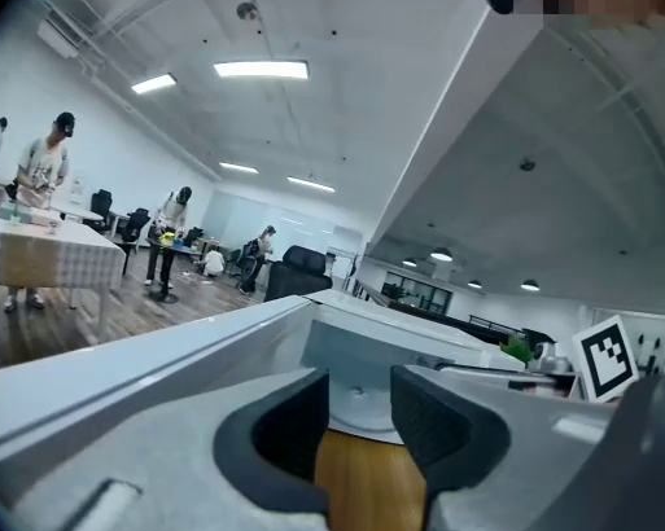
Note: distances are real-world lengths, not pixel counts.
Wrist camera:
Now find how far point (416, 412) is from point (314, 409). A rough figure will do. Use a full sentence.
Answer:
Measured in 3D, the distance from point (314, 409) to point (416, 412) is 2 inches.
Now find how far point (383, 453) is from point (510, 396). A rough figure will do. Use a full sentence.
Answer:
Measured in 3D, the distance from point (510, 396) to point (383, 453) is 16 inches.
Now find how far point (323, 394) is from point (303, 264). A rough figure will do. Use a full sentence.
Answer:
Measured in 3D, the distance from point (303, 264) to point (323, 394) is 58 inches.
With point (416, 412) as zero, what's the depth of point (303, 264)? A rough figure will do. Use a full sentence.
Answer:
Relative to the camera, point (303, 264) is deeper than point (416, 412) by 58 inches.
